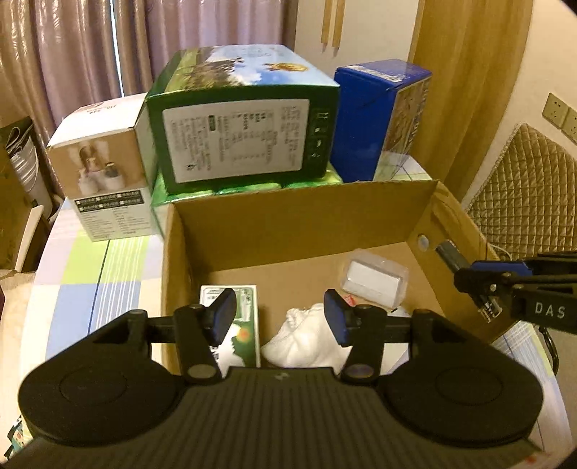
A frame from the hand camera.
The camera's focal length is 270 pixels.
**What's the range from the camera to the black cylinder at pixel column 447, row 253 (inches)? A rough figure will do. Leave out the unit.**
8

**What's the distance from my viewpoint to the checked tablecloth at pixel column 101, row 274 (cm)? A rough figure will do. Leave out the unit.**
33

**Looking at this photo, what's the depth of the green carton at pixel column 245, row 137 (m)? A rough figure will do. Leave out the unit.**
0.28

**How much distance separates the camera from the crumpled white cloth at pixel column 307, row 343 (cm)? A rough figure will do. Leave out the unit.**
25

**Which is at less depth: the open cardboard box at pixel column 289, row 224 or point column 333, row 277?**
open cardboard box at pixel column 289, row 224

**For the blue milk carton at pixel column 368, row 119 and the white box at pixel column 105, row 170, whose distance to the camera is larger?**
blue milk carton

